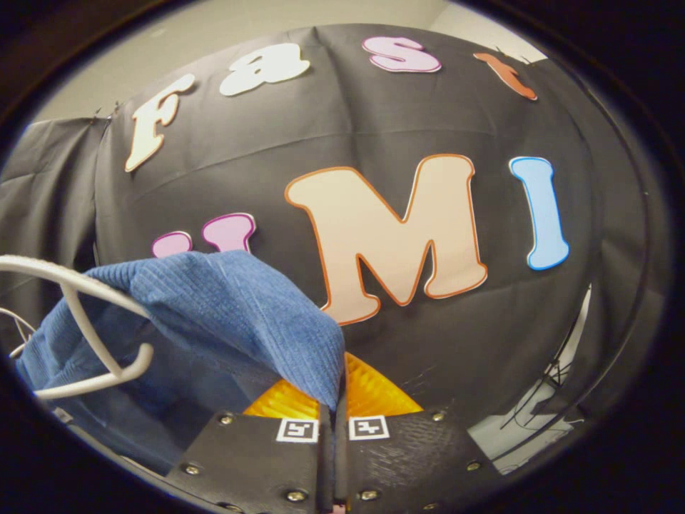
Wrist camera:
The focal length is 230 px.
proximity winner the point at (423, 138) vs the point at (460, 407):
point at (423, 138)
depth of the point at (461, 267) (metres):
0.384
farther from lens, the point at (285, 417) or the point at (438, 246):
point at (438, 246)
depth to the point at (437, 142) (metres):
0.357
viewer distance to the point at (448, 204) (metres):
0.369
